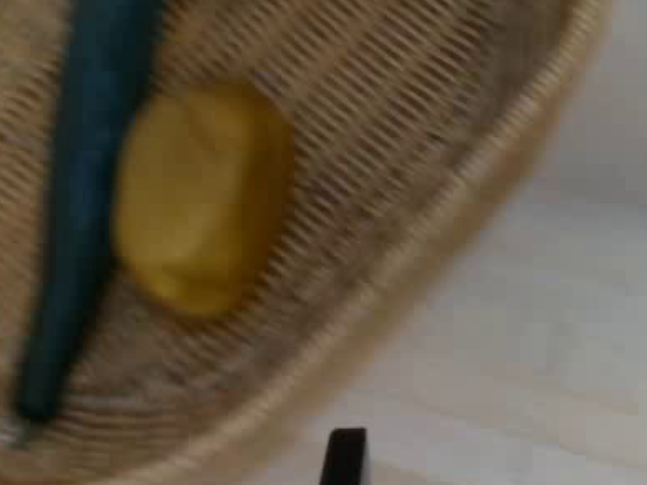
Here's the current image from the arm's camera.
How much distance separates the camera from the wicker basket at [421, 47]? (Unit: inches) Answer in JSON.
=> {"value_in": 16.2}
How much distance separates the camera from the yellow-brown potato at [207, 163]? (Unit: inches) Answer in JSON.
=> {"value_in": 13.9}
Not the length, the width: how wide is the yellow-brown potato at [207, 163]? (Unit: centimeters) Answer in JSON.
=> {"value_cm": 6.1}
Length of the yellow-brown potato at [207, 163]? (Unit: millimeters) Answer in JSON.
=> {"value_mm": 86}
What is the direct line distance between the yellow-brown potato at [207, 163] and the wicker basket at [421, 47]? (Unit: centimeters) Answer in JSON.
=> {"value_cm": 11.0}
